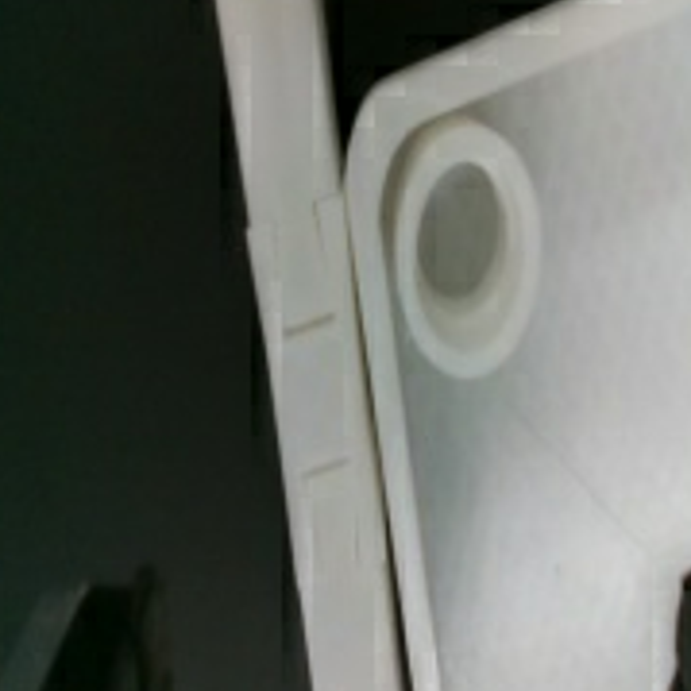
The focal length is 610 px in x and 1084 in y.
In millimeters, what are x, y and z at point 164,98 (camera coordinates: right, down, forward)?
(-48, -37, 163)

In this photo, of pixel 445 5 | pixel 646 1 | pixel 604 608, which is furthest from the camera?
pixel 604 608

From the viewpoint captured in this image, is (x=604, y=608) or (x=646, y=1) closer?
(x=646, y=1)

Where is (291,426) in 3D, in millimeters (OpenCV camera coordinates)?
(-13, 11, 146)

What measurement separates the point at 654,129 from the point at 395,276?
7.5 cm

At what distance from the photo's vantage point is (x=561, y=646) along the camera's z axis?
0.179 m

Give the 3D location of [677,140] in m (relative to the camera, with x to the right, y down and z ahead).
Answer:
(0.088, -0.031, 0.157)

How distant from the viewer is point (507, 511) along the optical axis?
174 millimetres

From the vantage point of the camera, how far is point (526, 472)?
0.172m

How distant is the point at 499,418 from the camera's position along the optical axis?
17.0 centimetres

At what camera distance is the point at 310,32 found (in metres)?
0.134

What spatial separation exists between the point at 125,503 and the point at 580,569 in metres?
0.132

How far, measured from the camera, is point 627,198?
160 millimetres

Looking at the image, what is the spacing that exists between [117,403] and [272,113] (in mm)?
72

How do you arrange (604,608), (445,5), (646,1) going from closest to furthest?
1. (646,1)
2. (445,5)
3. (604,608)

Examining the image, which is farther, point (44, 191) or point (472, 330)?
point (44, 191)

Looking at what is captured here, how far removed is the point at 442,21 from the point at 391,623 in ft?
0.289

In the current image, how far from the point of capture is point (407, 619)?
0.498 ft

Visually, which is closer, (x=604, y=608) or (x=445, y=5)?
(x=445, y=5)

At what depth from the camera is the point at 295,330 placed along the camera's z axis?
0.469 feet

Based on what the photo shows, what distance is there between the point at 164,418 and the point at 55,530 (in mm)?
37

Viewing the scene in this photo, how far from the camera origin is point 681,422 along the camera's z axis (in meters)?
0.169

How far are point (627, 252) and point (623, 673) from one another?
0.072m
